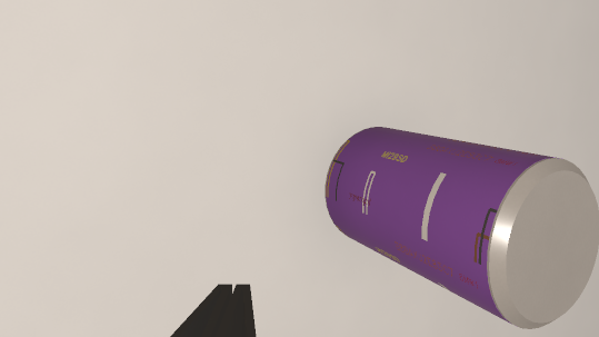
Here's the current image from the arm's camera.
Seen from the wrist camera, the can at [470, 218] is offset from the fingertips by seven centimetres to the right.
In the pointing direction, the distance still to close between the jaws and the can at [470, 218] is six centimetres.
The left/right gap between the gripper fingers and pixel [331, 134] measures two centimetres to the right.
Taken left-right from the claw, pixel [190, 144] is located four centimetres to the left.
